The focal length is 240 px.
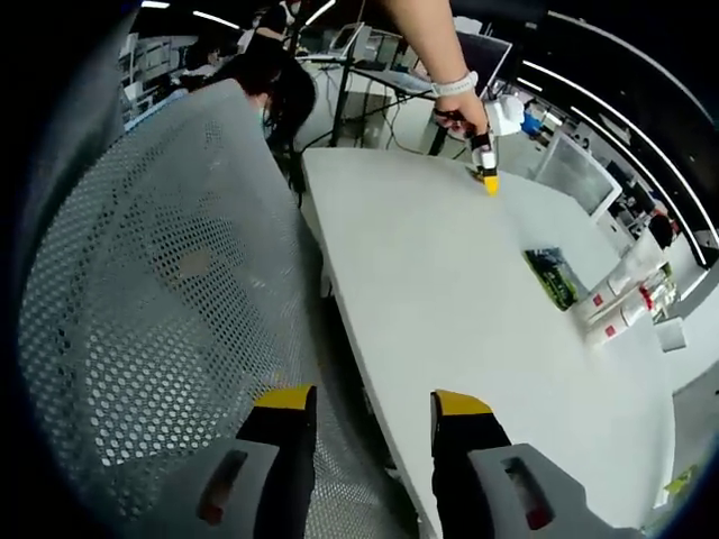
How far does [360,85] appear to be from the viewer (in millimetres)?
1163

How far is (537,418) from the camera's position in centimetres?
16.7

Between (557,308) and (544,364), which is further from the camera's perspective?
(557,308)

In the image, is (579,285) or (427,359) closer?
(427,359)

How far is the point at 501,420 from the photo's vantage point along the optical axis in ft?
0.533

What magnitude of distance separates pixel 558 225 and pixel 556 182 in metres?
0.747

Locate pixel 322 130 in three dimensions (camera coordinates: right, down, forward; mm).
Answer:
(-359, -1051, 1397)

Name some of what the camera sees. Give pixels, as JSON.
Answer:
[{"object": "mesh chair", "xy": [146, 292]}]

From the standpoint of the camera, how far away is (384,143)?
167.6 centimetres

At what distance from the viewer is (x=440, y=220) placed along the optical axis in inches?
11.96

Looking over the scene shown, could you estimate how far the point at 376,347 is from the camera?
0.597 feet

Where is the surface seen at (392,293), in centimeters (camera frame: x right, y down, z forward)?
(1.7, 1.2, 21.6)

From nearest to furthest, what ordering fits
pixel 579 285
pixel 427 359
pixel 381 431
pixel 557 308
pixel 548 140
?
1. pixel 381 431
2. pixel 427 359
3. pixel 557 308
4. pixel 579 285
5. pixel 548 140

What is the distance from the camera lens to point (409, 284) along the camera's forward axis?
22.7cm

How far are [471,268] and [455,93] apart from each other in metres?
0.261

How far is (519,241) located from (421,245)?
7.77 inches

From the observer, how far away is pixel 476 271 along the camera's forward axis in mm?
263

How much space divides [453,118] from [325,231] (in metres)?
0.315
